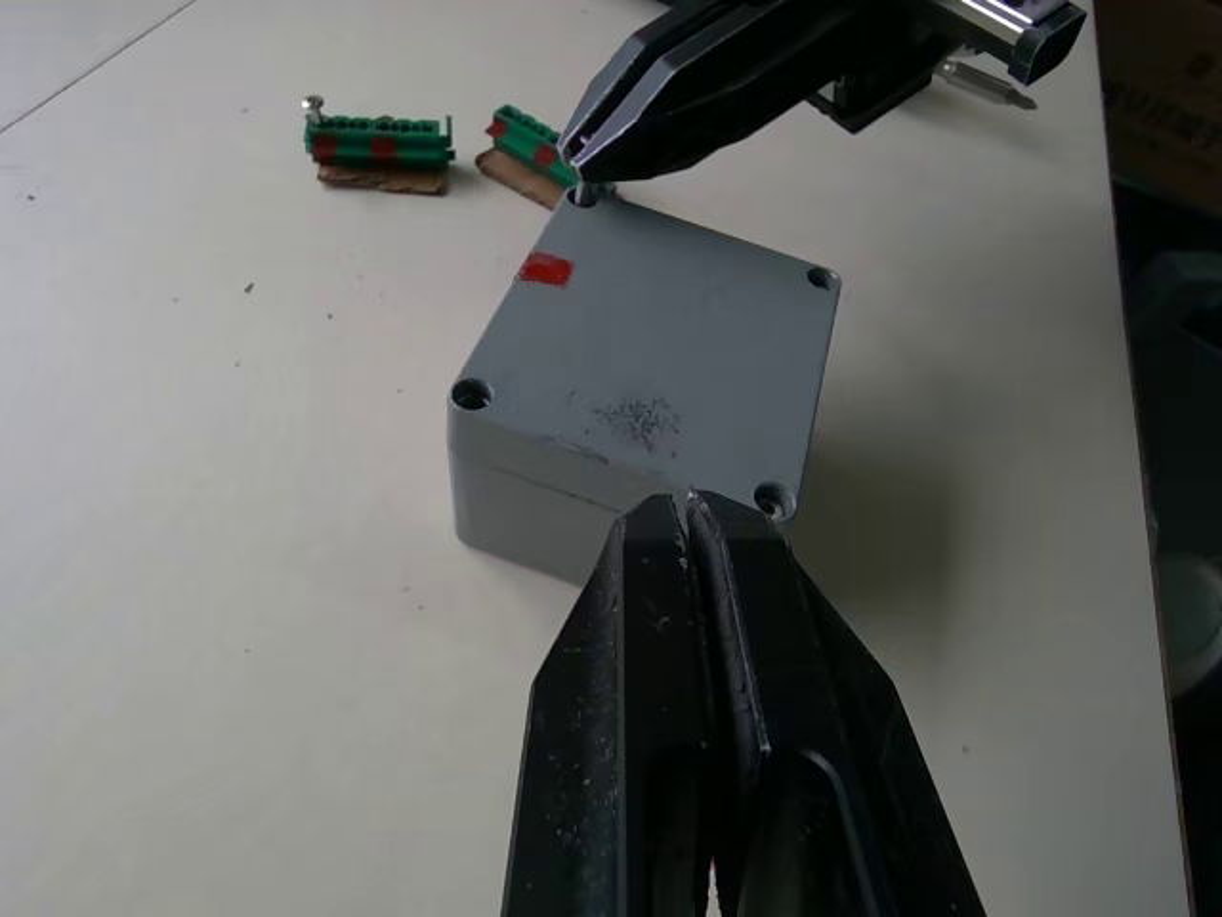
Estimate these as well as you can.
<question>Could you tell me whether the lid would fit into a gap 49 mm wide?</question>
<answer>No.</answer>
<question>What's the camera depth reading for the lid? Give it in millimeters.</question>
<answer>160 mm.</answer>
